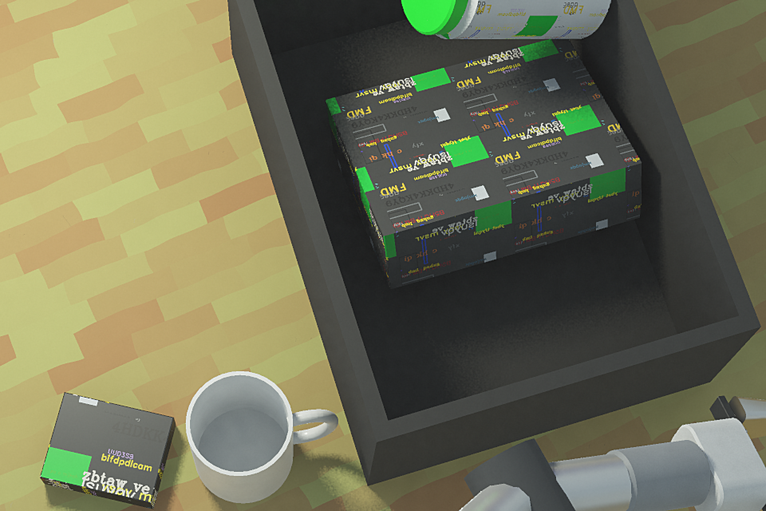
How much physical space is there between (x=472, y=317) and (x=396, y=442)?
212 millimetres

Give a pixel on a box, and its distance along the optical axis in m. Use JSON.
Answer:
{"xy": [483, 160], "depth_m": 1.400}

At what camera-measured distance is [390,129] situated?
1.433 m

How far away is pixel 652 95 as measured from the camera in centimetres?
136.2

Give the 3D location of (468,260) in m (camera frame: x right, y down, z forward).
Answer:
(0.069, 0.004, 1.404)

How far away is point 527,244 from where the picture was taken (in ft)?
4.630

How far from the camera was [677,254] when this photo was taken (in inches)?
55.58

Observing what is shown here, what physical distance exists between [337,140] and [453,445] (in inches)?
10.83

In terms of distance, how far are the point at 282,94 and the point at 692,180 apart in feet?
1.050

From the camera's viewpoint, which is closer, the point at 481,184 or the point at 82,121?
the point at 481,184

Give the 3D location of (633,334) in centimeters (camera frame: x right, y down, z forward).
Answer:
(21.1, 6.6, 147.3)

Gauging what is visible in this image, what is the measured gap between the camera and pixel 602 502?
112.8 centimetres

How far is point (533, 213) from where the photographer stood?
1.387m

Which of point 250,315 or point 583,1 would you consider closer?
point 583,1

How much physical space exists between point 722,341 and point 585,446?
7.25 inches

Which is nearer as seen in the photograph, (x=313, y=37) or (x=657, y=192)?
(x=657, y=192)

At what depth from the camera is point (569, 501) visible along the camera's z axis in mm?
1113

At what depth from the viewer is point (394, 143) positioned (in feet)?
4.666
